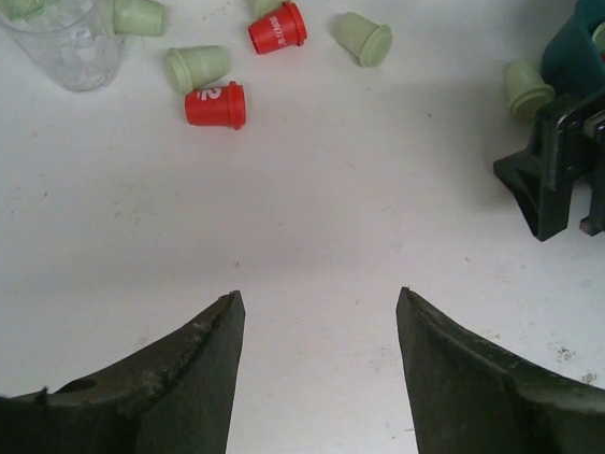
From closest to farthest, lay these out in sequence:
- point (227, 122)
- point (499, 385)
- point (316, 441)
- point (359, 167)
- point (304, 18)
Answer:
1. point (499, 385)
2. point (316, 441)
3. point (227, 122)
4. point (359, 167)
5. point (304, 18)

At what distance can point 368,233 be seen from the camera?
33.1cm

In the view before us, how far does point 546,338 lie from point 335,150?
0.223m

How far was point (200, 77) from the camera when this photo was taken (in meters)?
0.326

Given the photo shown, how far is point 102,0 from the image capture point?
0.287 m

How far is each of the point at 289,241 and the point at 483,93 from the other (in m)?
0.226

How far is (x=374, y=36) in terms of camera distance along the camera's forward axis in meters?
0.346

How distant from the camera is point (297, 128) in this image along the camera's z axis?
1.143ft

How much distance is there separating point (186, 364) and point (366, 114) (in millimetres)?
311

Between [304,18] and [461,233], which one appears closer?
[461,233]

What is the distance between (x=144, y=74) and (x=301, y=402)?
284 millimetres

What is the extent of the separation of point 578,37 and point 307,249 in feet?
0.883

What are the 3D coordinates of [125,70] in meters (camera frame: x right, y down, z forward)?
(-0.145, -0.127, 0.342)

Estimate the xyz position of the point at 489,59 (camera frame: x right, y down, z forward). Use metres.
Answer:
(0.174, -0.155, 0.395)

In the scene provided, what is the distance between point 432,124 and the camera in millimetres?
367

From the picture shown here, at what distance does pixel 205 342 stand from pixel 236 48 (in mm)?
319

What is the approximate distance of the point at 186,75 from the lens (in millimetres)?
317

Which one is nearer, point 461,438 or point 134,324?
point 461,438

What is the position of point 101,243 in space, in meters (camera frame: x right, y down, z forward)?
(-0.146, 0.012, 0.301)

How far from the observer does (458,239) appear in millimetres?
340

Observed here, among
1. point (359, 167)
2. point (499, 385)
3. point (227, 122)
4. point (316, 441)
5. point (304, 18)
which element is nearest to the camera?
point (499, 385)

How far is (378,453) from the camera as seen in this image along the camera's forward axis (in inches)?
11.27

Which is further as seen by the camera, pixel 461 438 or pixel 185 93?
pixel 185 93
